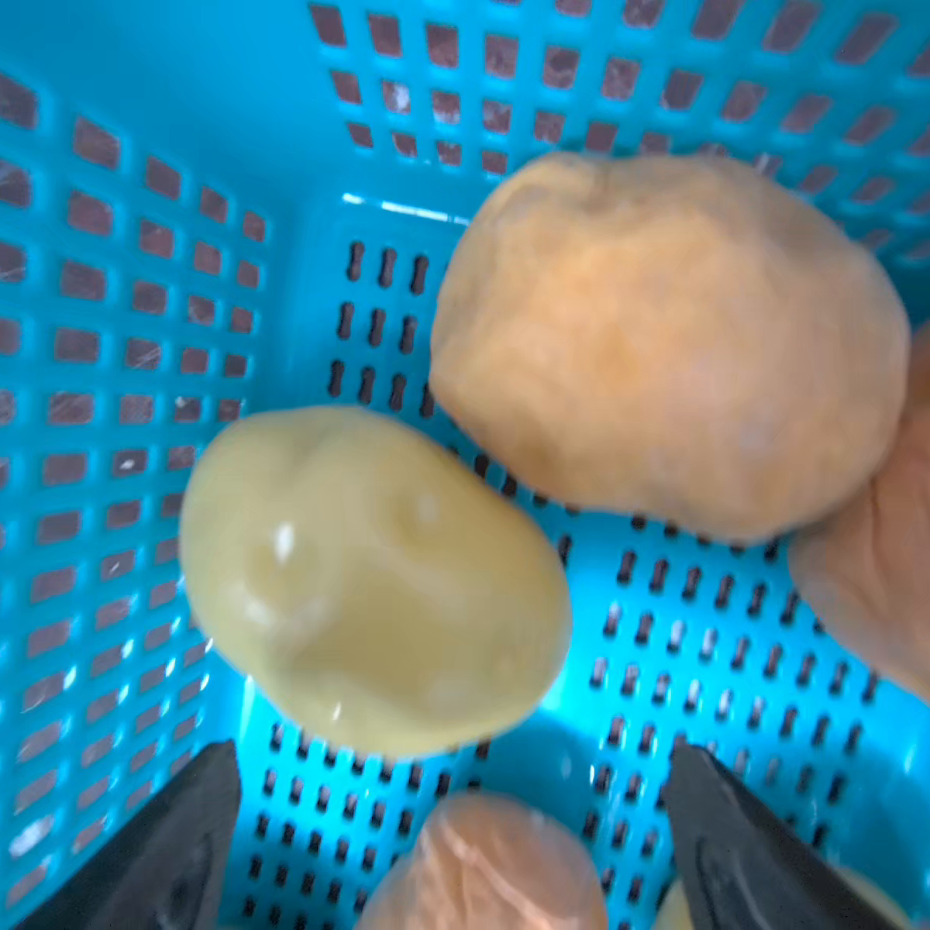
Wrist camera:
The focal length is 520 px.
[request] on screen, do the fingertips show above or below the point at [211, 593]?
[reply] The fingertips appear below the point at [211, 593] in the frame.
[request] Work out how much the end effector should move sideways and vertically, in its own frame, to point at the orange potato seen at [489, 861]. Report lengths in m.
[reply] It's 0.009m right and 0.051m down.
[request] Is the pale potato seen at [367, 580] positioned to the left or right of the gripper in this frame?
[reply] It's left for the pale potato seen at [367, 580].
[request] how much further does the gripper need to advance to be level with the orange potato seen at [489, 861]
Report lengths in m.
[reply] Looks like 0.013m.
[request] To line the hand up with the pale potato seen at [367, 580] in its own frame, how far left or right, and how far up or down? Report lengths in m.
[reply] Shift 0.017m left and 0.024m up.
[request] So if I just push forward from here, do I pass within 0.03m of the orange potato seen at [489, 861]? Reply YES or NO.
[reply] NO
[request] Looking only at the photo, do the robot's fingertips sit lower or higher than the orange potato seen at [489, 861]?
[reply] The robot's fingertips are higher in the photo.
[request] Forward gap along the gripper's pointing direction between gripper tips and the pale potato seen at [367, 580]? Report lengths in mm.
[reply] The pale potato seen at [367, 580] is 20mm ahead.
